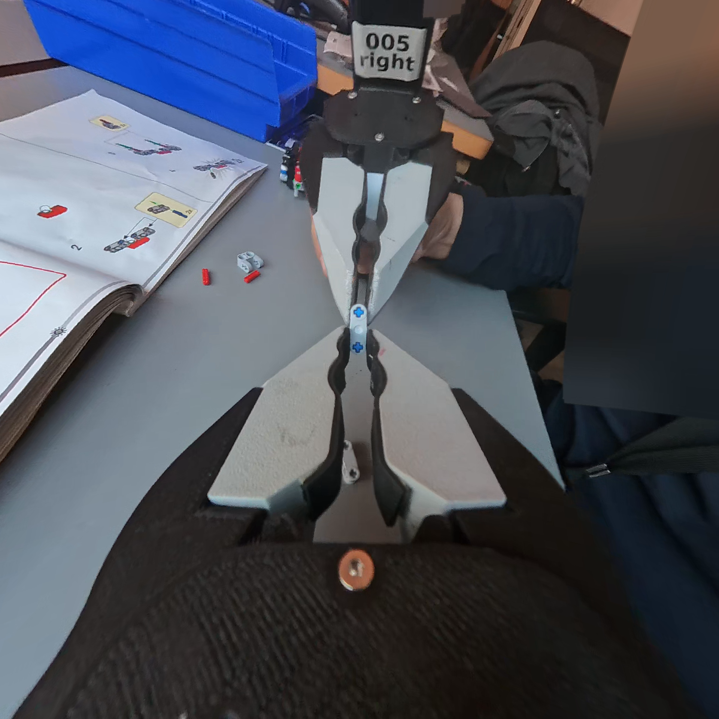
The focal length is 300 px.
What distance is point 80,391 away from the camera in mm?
158

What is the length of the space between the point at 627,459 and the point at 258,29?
0.712 m

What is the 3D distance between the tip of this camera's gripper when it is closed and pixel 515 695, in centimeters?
12.9

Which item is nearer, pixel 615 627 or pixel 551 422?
pixel 615 627

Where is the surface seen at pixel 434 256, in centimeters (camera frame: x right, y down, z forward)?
(7.9, -10.9, 32.1)

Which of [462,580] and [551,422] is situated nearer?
[462,580]

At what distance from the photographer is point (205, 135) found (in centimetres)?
36.7

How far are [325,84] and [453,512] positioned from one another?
655 millimetres

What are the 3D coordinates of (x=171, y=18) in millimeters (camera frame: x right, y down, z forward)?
(-198, -358, 317)

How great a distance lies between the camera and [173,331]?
196 millimetres

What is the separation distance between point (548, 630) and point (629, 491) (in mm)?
255

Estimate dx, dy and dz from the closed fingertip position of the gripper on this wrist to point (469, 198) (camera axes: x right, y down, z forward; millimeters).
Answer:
(108, -142, 142)

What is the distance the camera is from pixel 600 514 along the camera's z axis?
23.3cm

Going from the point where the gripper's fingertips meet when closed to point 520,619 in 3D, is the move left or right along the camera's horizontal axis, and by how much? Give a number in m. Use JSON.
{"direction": "right", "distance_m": 0.024}

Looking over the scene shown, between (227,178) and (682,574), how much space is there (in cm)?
47.0

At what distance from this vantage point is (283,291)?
0.812 feet

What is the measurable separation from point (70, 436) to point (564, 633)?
7.73 inches

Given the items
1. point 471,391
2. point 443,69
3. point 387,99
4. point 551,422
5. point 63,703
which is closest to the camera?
point 63,703

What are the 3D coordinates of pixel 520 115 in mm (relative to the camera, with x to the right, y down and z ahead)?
(477, -720, 892)

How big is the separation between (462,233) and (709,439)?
0.242 metres

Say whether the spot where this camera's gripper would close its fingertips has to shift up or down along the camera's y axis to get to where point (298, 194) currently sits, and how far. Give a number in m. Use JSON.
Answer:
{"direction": "up", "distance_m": 0.177}

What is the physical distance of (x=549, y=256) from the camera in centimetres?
31.9

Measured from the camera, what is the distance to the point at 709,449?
193 mm

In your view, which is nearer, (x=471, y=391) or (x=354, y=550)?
(x=354, y=550)

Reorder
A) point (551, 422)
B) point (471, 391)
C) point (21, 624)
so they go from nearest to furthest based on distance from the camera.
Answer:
1. point (21, 624)
2. point (471, 391)
3. point (551, 422)

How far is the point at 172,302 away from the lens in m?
0.209

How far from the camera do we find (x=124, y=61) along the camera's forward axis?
354 millimetres
